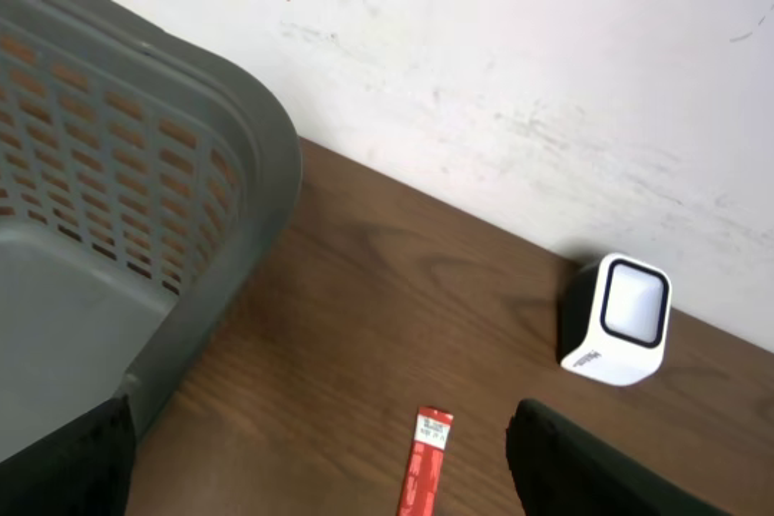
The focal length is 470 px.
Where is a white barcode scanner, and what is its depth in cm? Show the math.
Position in the image: (614, 307)
Opposite edges: (604, 382), (622, 255)
Size in the image = √((622 − 604)² + (382 − 255)²) = 128 px
Physical size ≈ 14.0 cm
Depth = focal length × physical size / size in the image = 470 × 14.0 / 128 = 51.4 cm
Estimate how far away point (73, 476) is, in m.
0.072
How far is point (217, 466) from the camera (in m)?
0.396
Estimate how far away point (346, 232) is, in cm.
54.2
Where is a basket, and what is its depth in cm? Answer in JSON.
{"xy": [79, 152], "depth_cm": 31.9}
